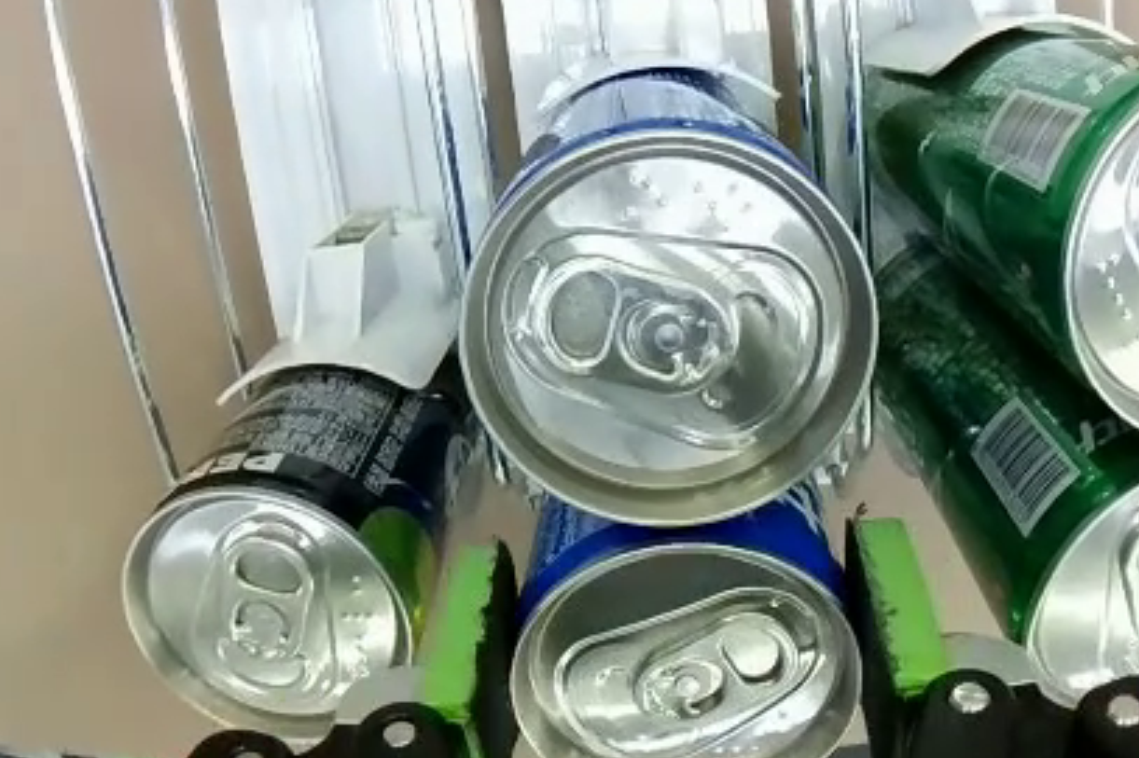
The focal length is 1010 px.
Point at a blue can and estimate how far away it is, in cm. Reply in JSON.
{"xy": [670, 311], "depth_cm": 13.2}
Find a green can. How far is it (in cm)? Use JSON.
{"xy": [1123, 549], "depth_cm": 13.7}
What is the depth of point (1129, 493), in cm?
13.2
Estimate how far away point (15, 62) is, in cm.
24.8
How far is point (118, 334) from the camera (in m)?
0.277
